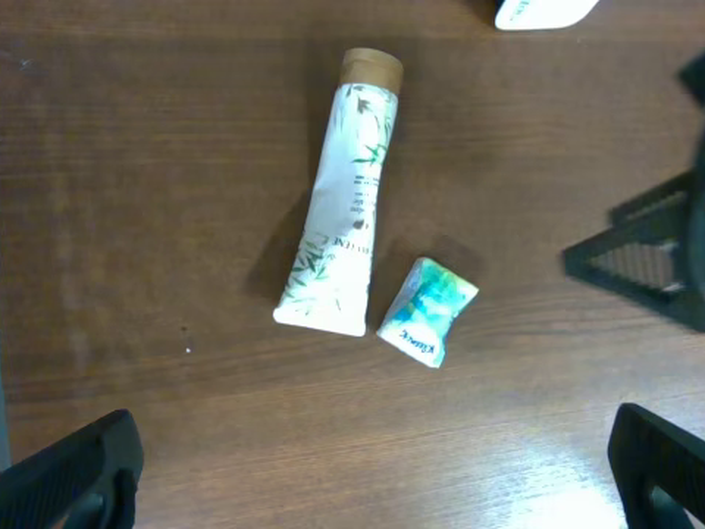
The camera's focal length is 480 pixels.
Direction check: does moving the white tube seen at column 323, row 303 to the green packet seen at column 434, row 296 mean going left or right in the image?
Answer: right
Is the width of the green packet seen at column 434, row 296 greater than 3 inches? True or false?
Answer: False.
